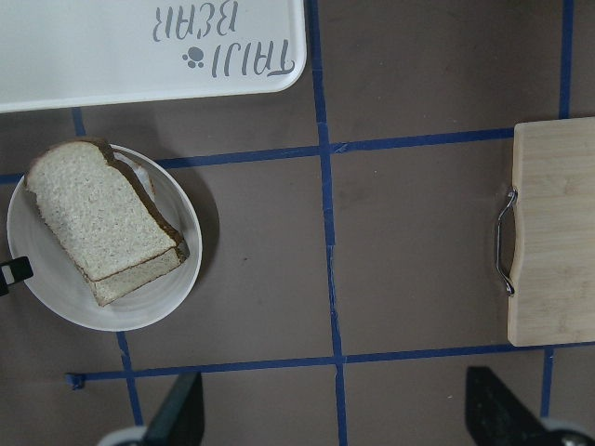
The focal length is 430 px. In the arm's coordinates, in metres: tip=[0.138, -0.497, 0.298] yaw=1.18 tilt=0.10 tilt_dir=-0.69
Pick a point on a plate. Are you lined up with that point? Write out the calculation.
Plate: at (59, 285)
Spot straight below the gripper: (319, 225)
Gap right in the image ~ -0.283 m
Gap up in the image ~ -0.062 m
Image right, in the arm's axes = (cos(yaw), sin(yaw)) = (cos(1.18), sin(1.18)) = (0.381, 0.925)
Image up, in the arm's axes = (-sin(yaw), cos(yaw)) = (-0.925, 0.381)
Move = gap right * image right + gap up * image up = -0.283 * (0.381, 0.925) + (-0.062) * (-0.925, 0.381) = (-0.050, -0.285) m
New position = tip + move = (0.138, -0.497) + (-0.050, -0.285) = (0.088, -0.782) m
Distance to move = sqrt((-0.050)**2 + (-0.285)**2) = 0.289 m
Lined up (within 0.02 m)? 0.289 >= 0.02, so no
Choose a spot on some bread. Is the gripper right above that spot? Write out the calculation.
Bread: at (96, 206)
Spot straight below the gripper: (319, 225)
Gap right in the image ~ -0.220 m
Gap up in the image ~ 0.027 m
Image right, in the arm's axes = (cos(yaw), sin(yaw)) = (cos(1.18), sin(1.18)) = (0.381, 0.925)
Image up, in the arm's axes = (-sin(yaw), cos(yaw)) = (-0.925, 0.381)
Move = gap right * image right + gap up * image up = -0.220 * (0.381, 0.925) + 0.027 * (-0.925, 0.381) = (-0.109, -0.193) m
New position = tip + move = (0.138, -0.497) + (-0.109, -0.193) = (0.029, -0.690) m
Distance to move = sqrt((-0.109)**2 + (-0.193)**2) = 0.222 m
Lined up (within 0.02 m)? 0.222 >= 0.02, so no
